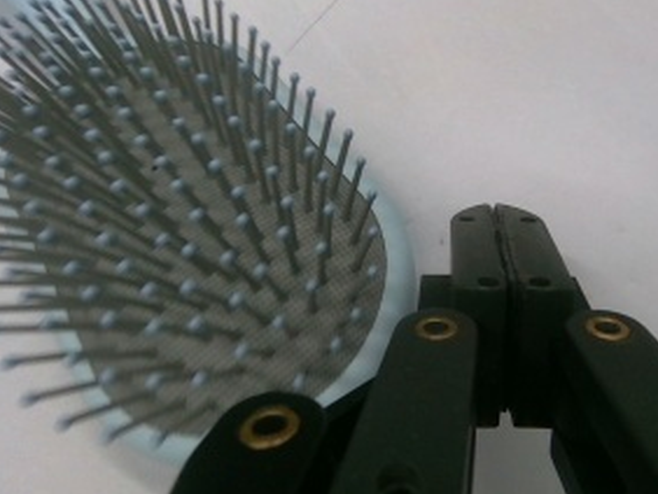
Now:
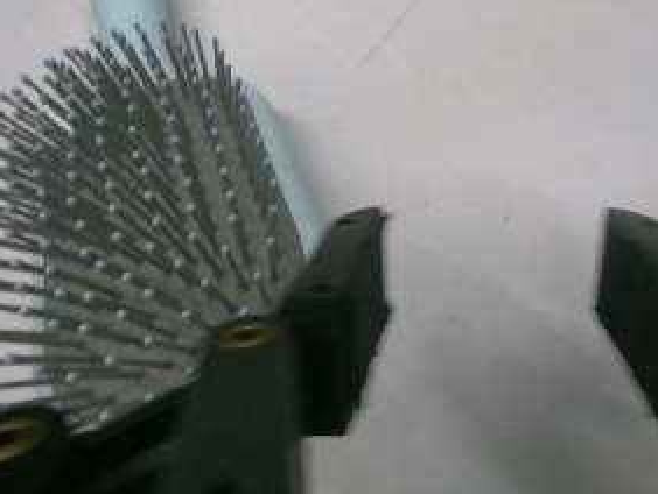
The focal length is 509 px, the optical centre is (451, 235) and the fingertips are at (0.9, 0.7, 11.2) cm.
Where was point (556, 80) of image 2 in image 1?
[504, 83]
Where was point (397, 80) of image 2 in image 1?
[330, 71]
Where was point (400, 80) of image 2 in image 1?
[333, 71]
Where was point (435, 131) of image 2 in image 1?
[369, 134]
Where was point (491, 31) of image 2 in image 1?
[436, 21]
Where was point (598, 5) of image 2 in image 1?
[553, 1]
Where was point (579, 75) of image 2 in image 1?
[529, 79]
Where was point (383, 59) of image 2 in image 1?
[315, 44]
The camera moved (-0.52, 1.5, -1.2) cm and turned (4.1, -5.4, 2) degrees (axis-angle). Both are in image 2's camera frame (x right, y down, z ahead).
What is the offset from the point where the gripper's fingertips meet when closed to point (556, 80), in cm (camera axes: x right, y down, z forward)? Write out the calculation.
In image 1: (504, 83)
Lens distortion: small
Corrected for the turn = (504, 83) rotated by (-4.1, 5.4, -2) degrees = (547, 118)
Disparity in y = 118 − 80 = 38 px
Pixels from centre = 118 − 235 = -117 px
Depth = (focal length × move down − pixels from centre × move ahead) / disparity = (509 × 1.5 − (-117) × (-1.2)) / 38 = (763.5 − 140.4) / 38 = 623.1 / 38 = 16.4 cm
Right of the camera = (x − centre x) × depth / focal length = (556 − 451) × 16.4 / 509 = 3.4 cm
Down from the camera = (y − centre y) × depth / focal length = (80 − 235) × 16.4 / 509 = -5.0 cm
From the fingertips = (right, down, depth) − fingertips = (3.4, -5.0, 16.4) − (0.9, 0.7, 11.2) = (2.5, -5.7, 5.2) cm
Between the fingers? no
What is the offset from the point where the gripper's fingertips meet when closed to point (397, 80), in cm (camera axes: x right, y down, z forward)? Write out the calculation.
In image 1: (330, 71)
Lens distortion: small
Corrected for the turn = (330, 71) rotated by (-4.1, 5.4, -2) degrees = (377, 116)
Disparity in y = 116 − 80 = 36 px
Pixels from centre = 116 − 235 = -119 px
Depth = (focal length × move down − pixels from centre × move ahead) / disparity = (509 × 1.5 − (-119) × (-1.2)) / 36 = (763.5 − 142.8) / 36 = 620.7 / 36 = 17.2 cm
Right of the camera = (x − centre x) × depth / focal length = (397 − 451) × 17.2 / 509 = -1.8 cm
Down from the camera = (y − centre y) × depth / focal length = (80 − 235) × 17.2 / 509 = -5.2 cm
From the fingertips = (right, down, depth) − fingertips = (-1.8, -5.2, 17.2) − (0.9, 0.7, 11.2) = (-2.7, -5.9, 6.0) cm
Between the fingers? no
